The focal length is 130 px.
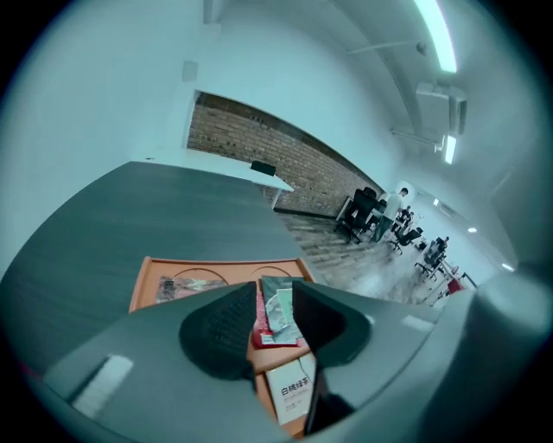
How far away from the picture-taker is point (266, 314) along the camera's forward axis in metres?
0.138

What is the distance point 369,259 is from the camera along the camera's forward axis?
211.0 centimetres

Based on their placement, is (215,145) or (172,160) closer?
(172,160)

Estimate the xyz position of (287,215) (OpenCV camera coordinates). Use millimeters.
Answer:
(254, -106, 2435)

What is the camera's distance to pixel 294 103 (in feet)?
4.224

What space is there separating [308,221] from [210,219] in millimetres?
2337

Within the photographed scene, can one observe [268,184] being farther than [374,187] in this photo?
No

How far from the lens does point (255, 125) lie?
4.643 feet

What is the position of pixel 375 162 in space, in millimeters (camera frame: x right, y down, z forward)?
(2365, -1360, 2440)

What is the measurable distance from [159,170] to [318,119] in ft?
6.401

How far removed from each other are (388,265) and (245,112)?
3.667 meters

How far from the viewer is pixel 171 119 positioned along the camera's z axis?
2.793ft

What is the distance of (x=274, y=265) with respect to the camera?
0.703 ft

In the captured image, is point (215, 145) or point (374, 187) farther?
point (374, 187)

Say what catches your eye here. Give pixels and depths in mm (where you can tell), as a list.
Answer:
- green-and-red packet [280,311]: 145 mm
- orange tray [143,279]
- white packet [294,396]

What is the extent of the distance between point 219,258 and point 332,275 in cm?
156.2

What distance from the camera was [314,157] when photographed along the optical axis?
6.511 feet

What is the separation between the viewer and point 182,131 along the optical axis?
3.297 feet
